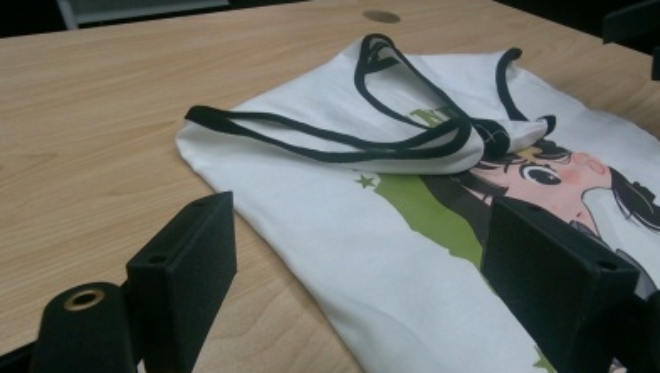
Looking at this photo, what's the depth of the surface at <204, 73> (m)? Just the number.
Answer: 0.308
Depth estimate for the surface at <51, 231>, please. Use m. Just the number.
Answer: 0.174
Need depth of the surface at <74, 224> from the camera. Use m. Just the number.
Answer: 0.178
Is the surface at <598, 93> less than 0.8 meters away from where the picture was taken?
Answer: yes
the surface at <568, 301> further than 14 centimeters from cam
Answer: no
